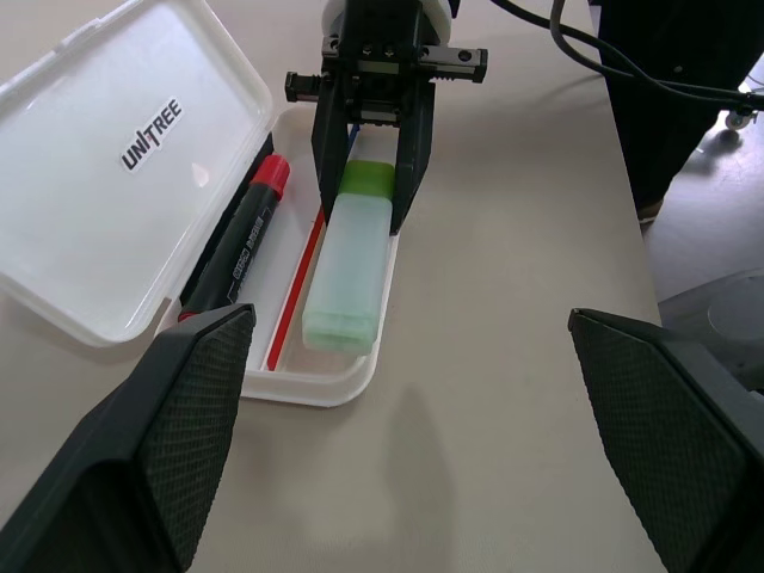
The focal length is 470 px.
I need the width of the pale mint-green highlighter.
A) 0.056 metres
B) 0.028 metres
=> B) 0.028 metres
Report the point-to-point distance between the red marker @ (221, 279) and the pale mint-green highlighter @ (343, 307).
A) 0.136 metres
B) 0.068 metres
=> B) 0.068 metres
